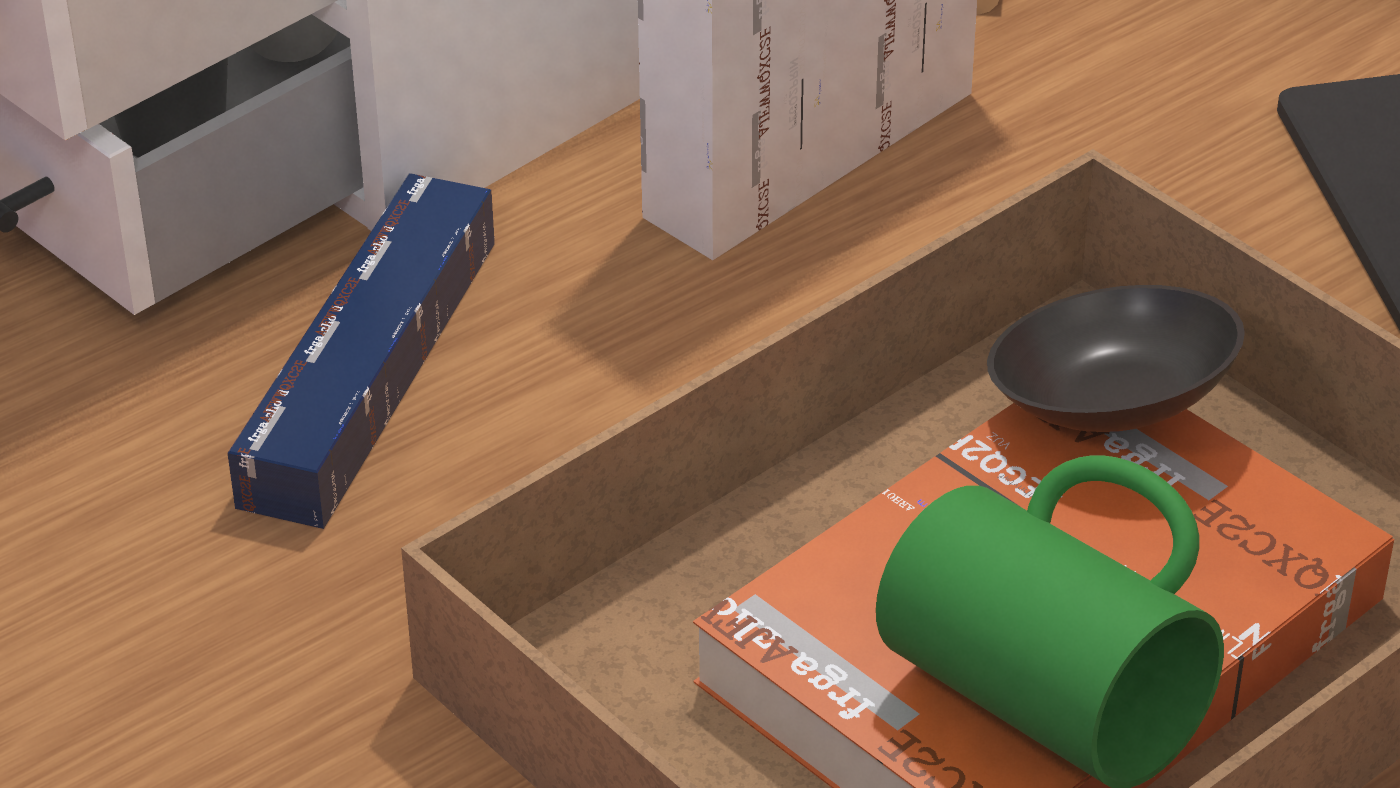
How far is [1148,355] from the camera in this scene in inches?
55.49

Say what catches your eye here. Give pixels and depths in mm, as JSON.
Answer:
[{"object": "mug", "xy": [1057, 623], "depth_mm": 1189}]

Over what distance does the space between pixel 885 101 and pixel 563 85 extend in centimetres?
16.0

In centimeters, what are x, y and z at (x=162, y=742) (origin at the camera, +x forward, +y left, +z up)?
(130.4, 21.9, -14.2)

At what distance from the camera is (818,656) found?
4.213ft

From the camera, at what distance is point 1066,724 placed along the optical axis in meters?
1.184

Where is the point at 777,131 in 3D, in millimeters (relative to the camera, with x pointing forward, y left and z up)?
(1524, -37, 125)

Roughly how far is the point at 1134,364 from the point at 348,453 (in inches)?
13.69

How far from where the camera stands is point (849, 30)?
1529 mm

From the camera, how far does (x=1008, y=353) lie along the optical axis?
4.598 ft

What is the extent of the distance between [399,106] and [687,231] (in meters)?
0.151

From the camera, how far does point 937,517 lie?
1237 mm

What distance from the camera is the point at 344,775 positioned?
129.0 centimetres

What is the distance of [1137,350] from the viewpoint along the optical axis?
141.3cm

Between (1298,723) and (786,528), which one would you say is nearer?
(1298,723)

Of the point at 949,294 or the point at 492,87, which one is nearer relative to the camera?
the point at 949,294

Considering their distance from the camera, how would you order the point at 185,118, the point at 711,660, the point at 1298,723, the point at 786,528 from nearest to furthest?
1. the point at 1298,723
2. the point at 711,660
3. the point at 786,528
4. the point at 185,118

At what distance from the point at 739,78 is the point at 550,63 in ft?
0.425
